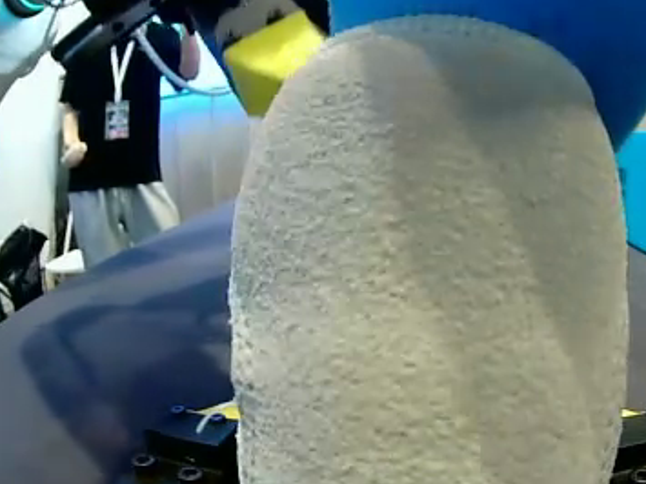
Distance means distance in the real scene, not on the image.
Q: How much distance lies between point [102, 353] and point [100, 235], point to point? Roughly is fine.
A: about 118 centimeters
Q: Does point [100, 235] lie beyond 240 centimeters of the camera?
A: no
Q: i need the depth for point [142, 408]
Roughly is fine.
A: about 17 centimeters
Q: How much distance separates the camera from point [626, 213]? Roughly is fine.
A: about 35 centimeters
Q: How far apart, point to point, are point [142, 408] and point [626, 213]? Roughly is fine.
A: about 51 centimeters
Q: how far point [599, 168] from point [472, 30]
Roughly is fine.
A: about 3 centimeters
